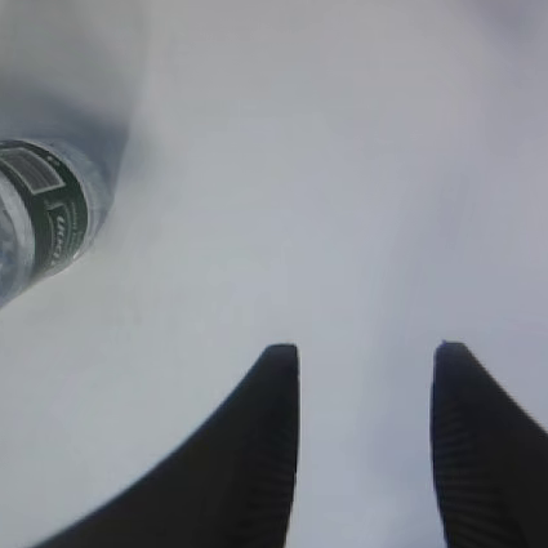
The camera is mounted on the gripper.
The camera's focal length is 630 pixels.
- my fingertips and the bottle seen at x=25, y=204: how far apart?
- Approx. 0.152 m.
